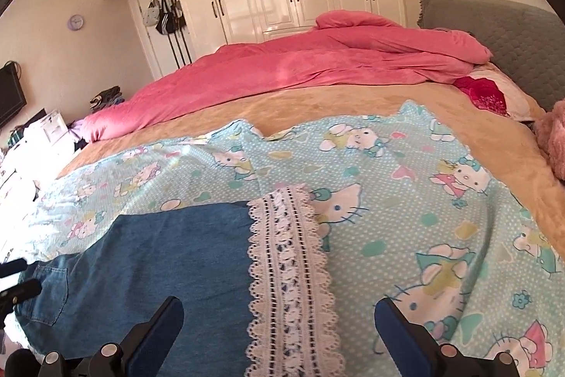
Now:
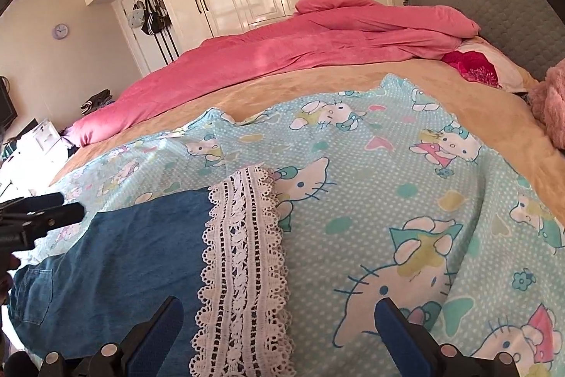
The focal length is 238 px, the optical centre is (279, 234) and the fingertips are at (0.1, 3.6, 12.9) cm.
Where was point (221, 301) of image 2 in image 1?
[273, 314]
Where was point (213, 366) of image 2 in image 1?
[271, 374]
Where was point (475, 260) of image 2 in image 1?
[485, 282]
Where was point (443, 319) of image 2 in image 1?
[460, 331]
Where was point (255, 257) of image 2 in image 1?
[305, 275]
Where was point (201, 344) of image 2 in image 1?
[257, 354]
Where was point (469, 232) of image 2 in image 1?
[480, 259]
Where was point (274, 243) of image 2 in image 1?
[321, 263]
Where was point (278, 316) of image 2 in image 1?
[333, 328]
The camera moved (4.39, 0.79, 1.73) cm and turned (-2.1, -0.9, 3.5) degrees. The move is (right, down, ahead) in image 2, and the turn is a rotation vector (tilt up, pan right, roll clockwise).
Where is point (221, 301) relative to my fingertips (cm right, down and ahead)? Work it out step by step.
Same point in image 1: (273, 314)
Lens distortion: small
Without the rotation = (273, 314) rotated by (2.1, 0.9, -3.5) degrees = (281, 305)
Parallax in x = 281 - 221 = 60 px
Pixels from centre = 281 - 279 = 2 px
Depth = (focal length * move right - pixels from centre * move ahead) / parallax = (238 * 4.39 - 2 * 1.73) / 60 = (1044.82 - 3.46) / 60 = 1041.36 / 60 = 17.4 cm
Right of the camera: about -4.4 cm
Down from the camera: about 5.1 cm
From the fingertips = (right, down, depth) - fingertips = (-4.4, 5.1, 17.4) - (0.1, 3.6, 12.9) = (-4.5, 1.5, 4.5) cm
If I closed now, would that point be between the fingertips? no
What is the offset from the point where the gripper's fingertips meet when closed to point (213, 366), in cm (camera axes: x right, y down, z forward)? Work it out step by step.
Same point in image 1: (271, 374)
Lens distortion: too large to triangulate
Estimated depth: about 12.7 cm
Right of the camera: about -4.1 cm
Down from the camera: about 8.2 cm
From the fingertips = (right, down, depth) - fingertips = (-4.1, 8.2, 12.7) - (0.1, 3.6, 12.9) = (-4.2, 4.6, -0.2) cm
If I closed now, would that point be between the fingertips? no
